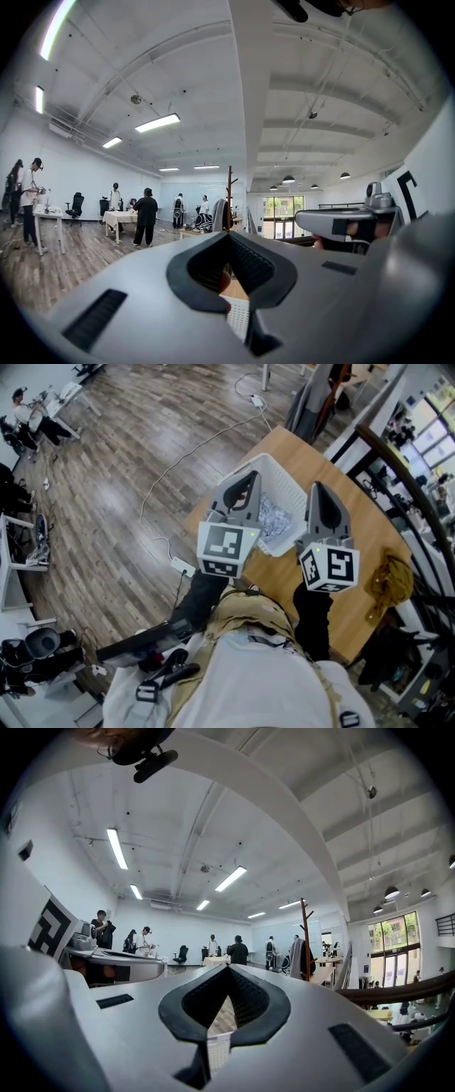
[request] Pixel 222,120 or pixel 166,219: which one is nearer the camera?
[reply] pixel 222,120
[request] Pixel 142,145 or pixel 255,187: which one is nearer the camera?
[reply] pixel 142,145
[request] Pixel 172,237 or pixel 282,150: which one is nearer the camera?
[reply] pixel 172,237
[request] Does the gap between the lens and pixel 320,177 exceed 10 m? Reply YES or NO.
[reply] NO
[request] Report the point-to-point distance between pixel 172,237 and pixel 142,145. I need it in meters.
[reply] approximately 4.23 m
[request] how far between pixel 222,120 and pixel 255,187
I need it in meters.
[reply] approximately 4.37 m
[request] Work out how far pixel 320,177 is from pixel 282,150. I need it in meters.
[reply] approximately 4.40 m
